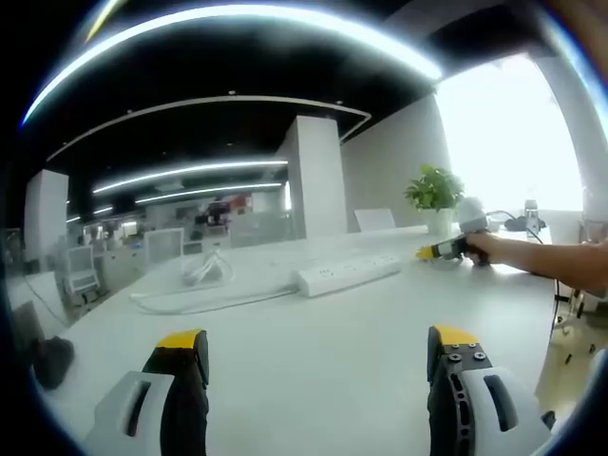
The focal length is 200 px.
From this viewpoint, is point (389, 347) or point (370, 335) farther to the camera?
point (370, 335)

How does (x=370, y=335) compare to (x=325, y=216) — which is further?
(x=325, y=216)

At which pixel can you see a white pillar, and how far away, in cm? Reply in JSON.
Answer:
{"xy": [315, 176], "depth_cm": 315.6}

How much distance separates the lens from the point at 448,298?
0.22 metres

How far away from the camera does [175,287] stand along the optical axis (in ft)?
1.11

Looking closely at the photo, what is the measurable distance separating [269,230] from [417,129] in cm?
190.0

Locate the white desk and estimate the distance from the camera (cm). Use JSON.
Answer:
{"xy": [313, 351], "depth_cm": 16.6}

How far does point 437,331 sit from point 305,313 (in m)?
0.19

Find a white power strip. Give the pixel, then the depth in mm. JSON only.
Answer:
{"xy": [348, 274], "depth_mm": 317}

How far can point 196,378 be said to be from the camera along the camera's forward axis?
0.198 ft

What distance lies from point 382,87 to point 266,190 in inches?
128.72

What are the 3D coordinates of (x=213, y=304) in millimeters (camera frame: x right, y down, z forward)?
(-152, 103, 271)

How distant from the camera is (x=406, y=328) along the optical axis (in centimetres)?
18.2

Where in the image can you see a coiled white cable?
(204,269)

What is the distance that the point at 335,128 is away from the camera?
126.14 inches

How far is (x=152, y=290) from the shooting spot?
31.0 cm

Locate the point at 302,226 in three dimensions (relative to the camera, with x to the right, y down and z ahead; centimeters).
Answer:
(-15.4, -17.3, 326.5)

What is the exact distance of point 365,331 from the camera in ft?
0.63

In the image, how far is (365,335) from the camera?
183 millimetres

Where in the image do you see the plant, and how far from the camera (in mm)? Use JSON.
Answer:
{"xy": [435, 195], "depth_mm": 803}

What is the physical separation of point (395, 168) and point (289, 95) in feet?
5.79

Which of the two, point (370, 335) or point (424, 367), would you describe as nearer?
point (424, 367)
